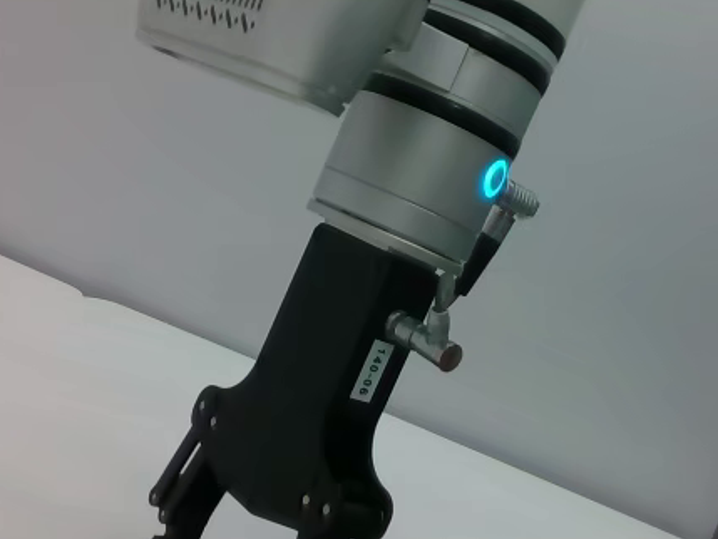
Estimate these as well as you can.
Of the point at 638,404 and the point at 444,81, the one in front from the camera's view is the point at 444,81.
From the viewpoint of this photo, the point at 707,452 is 83.7cm away.
From where the picture was taken, the point at 133,195 is about 92.8cm away.
The image puts the point at 571,161 at a depth of 83.2cm.
Seen from the camera, the point at 531,315 lies at a depth of 85.3cm.
